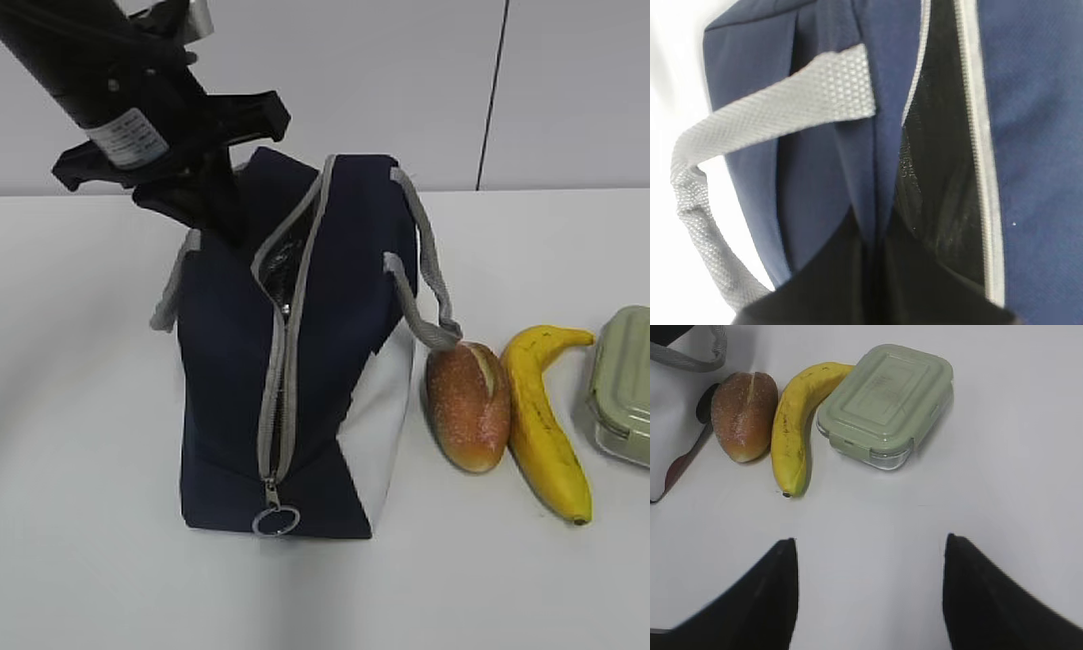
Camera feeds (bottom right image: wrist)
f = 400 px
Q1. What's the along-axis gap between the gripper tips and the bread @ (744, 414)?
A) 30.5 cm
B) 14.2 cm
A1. A

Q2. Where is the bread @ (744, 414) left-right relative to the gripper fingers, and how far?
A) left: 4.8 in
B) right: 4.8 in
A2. A

